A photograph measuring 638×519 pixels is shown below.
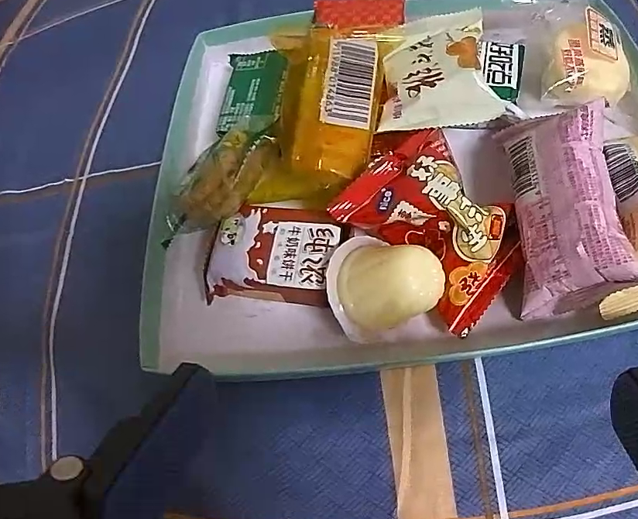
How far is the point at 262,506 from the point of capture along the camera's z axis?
0.647ft

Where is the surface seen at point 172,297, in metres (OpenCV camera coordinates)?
(-0.078, 0.020, 0.243)

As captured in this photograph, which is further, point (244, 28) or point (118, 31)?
point (118, 31)

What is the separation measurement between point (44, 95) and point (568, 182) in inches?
16.58

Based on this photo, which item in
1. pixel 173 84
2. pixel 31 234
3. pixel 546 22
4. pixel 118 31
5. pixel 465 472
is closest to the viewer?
pixel 465 472

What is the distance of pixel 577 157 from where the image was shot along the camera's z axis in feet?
0.595

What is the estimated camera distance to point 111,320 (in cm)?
25.4

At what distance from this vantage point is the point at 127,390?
23.4cm

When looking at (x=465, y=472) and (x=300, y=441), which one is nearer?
(x=465, y=472)

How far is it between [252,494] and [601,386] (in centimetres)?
17.0

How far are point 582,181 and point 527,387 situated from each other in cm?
9.6

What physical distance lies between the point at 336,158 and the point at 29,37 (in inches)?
17.80

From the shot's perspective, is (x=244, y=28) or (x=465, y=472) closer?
(x=465, y=472)

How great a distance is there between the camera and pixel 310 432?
0.209 metres

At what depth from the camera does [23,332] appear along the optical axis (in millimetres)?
263

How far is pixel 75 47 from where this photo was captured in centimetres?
38.8

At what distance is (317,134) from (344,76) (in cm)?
3.3

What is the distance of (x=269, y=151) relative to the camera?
0.240 meters

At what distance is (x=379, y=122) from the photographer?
0.232 meters

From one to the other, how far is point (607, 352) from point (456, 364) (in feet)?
0.244

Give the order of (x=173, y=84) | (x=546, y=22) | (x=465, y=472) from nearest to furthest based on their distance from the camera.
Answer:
(x=465, y=472), (x=546, y=22), (x=173, y=84)

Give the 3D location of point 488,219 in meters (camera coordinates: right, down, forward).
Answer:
(0.072, -0.017, 0.194)

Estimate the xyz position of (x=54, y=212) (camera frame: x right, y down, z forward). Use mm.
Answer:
(-189, -29, 299)
